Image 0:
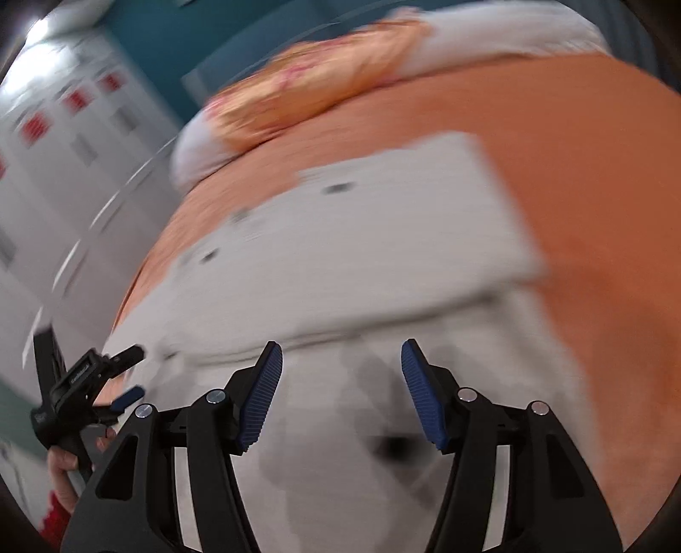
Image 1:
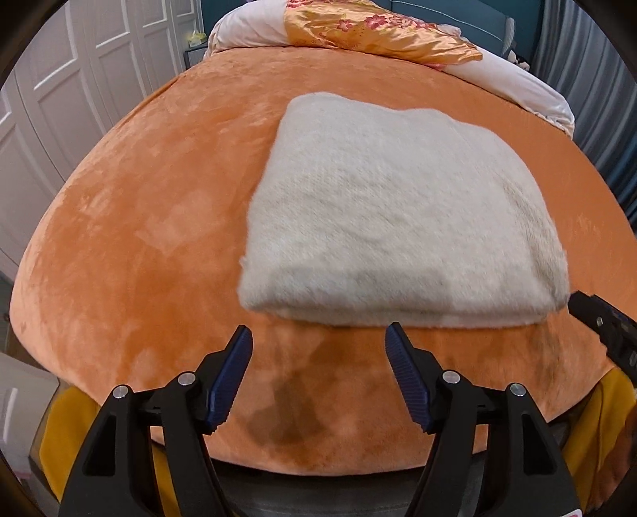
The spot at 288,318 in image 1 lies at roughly 0.154 metres from the camera.
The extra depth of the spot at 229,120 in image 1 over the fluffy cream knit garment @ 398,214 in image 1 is 0.174 metres.
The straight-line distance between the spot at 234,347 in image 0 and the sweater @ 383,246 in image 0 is 0.152 metres.
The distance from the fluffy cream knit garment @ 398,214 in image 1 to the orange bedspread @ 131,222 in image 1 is 0.242 metres.
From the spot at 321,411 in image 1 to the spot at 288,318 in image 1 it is 0.063 metres.
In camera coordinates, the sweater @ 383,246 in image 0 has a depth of 0.193 metres.
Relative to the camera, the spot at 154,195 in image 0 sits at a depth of 1.344 metres.
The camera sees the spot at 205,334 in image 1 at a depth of 0.149 metres.
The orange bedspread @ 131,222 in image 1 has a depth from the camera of 0.193 metres.
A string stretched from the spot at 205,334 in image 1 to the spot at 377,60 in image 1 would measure 0.868 metres.
